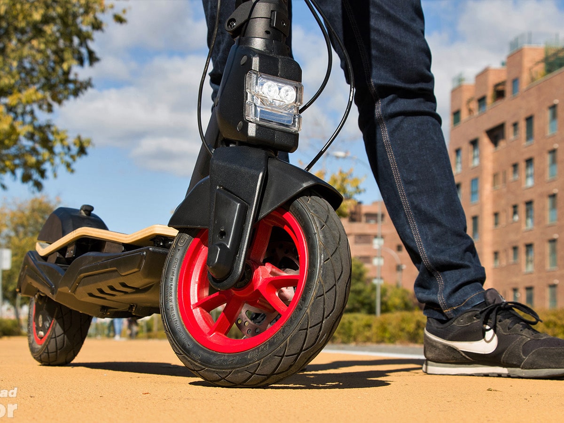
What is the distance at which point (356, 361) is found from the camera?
4.56 meters

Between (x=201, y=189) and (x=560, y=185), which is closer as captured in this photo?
(x=201, y=189)

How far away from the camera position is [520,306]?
3012 mm

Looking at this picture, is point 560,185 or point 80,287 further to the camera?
point 560,185

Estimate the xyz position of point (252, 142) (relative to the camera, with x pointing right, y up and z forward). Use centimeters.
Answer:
(-9, 21, 225)

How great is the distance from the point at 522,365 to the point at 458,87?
57.7m

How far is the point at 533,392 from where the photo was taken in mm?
2297

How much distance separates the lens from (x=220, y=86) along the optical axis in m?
2.43

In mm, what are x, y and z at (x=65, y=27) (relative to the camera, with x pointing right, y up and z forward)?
(-4861, 4135, 16249)

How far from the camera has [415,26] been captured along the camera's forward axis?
10.0 ft

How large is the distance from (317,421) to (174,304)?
926 millimetres

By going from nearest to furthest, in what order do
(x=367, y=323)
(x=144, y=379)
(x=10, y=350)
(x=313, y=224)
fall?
(x=313, y=224) < (x=144, y=379) < (x=10, y=350) < (x=367, y=323)

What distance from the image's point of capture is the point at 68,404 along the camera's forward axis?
1.70 metres

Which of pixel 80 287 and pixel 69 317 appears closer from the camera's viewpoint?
pixel 80 287

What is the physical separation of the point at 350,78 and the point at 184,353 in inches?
43.5

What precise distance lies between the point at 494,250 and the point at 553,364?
51.3 metres

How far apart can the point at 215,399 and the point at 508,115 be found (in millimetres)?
50562

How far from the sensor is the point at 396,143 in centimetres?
315

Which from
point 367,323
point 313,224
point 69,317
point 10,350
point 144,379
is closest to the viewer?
point 313,224

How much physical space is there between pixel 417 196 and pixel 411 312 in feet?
46.3

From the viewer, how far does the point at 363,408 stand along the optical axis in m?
1.74

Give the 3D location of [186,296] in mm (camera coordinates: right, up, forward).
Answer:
(-302, -269, 2307)

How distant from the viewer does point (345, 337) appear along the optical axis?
17986 mm
